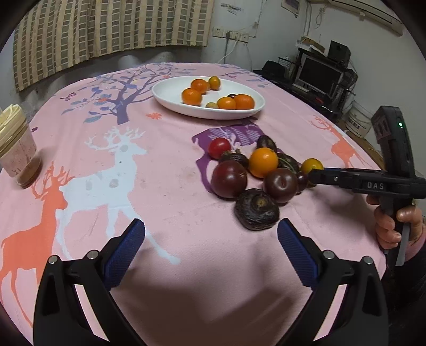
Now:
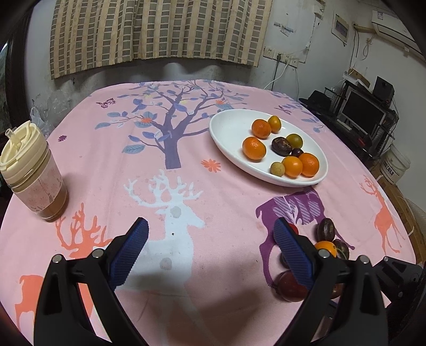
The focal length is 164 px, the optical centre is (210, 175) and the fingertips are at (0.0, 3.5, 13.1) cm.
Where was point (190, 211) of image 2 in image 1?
[135, 145]
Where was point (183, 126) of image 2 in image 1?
[132, 96]
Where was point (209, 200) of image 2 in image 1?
[150, 136]
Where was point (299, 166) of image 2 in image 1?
[232, 103]
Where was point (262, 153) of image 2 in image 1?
[197, 99]
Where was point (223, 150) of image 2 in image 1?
[161, 100]
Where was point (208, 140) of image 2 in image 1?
[153, 102]
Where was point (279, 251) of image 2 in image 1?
[216, 164]
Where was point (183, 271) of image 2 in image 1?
[127, 185]
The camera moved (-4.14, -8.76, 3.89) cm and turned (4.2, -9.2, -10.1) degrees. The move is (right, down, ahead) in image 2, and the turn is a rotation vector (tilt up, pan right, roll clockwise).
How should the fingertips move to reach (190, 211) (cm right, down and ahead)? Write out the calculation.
Match in image 1: (135, 145)
Lens distortion: too large to triangulate
Estimated depth ≈ 20.0 cm
Right of the camera = (x − centre x) × depth / focal length = (190 − 210) × 20.0 / 164 = -2.4 cm
Down from the camera = (y − centre y) × depth / focal length = (211 − 175) × 20.0 / 164 = 4.4 cm
Offset = (right, down, depth) − fingertips = (-2.4, 4.4, 20.0) − (0.0, 3.5, 13.1) = (-2.4, 0.9, 6.9) cm
Between the fingers? no
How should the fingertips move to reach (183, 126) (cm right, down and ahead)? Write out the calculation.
Match in image 1: (132, 96)
Lens distortion: too large to triangulate
Estimated depth ≈ 34.2 cm
Right of the camera ≈ -6.0 cm
Down from the camera ≈ -10.7 cm
Offset = (right, down, depth) − fingertips = (-6.0, -10.7, 34.2) − (0.0, 3.5, 13.1) = (-6.0, -14.2, 21.1) cm
Between the fingers? no
